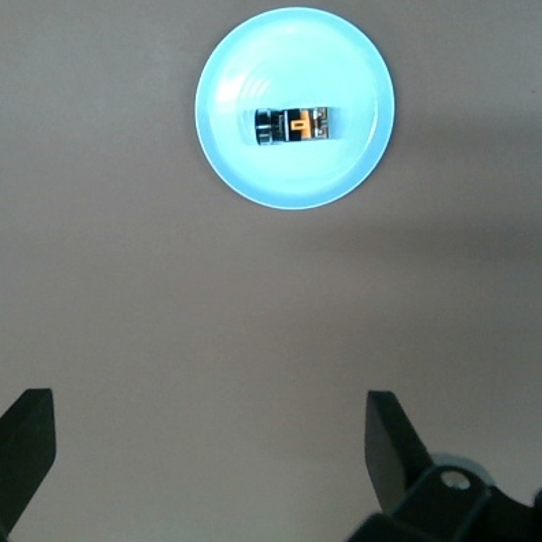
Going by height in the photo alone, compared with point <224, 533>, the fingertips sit higher.
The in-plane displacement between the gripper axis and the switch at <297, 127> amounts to 2 inches to the right and 5 inches up.
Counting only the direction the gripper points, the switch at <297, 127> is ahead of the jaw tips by 13 inches.
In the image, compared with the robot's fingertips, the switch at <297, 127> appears higher.
